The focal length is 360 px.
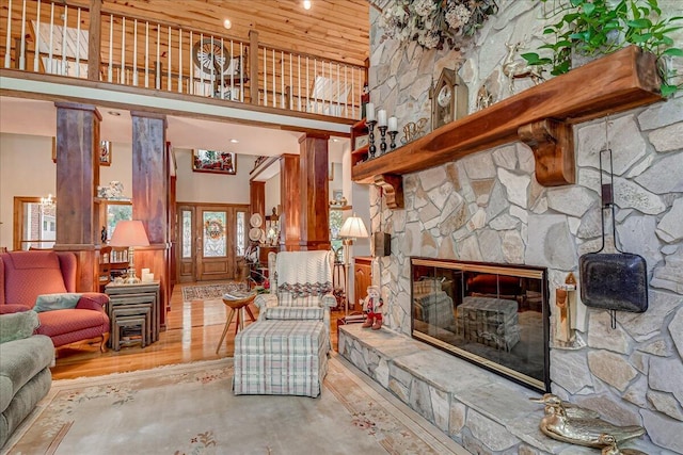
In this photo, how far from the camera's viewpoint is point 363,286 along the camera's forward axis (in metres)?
5.03

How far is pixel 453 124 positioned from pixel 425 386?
1.65 metres

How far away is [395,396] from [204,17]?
6225 mm

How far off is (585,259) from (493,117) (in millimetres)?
855

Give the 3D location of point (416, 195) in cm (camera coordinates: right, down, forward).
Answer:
(65, -28, 312)

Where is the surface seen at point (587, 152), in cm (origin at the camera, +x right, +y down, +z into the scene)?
(123, -37, 179)

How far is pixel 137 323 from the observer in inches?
152

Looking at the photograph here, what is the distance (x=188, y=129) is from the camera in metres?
5.27

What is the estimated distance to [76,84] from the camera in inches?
160

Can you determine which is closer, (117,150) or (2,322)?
(2,322)

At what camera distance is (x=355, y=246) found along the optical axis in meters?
5.93

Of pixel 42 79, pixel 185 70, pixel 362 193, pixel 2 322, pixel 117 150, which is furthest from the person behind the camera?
pixel 117 150

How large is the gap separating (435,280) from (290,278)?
1482 millimetres

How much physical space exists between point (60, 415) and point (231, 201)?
7.83 m

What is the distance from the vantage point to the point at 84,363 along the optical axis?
11.1 feet

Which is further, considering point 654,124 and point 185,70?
point 185,70

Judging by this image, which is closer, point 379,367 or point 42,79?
point 379,367

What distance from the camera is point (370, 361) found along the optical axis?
2922 millimetres

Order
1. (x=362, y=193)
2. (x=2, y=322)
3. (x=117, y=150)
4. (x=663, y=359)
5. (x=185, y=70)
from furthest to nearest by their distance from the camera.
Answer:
(x=117, y=150) > (x=185, y=70) > (x=362, y=193) > (x=2, y=322) > (x=663, y=359)

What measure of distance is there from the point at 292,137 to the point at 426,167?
133 inches

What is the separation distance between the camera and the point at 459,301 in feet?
8.68

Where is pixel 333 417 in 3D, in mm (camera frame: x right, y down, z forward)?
(-52, 1242, 2344)

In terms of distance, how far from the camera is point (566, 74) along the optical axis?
1.59m
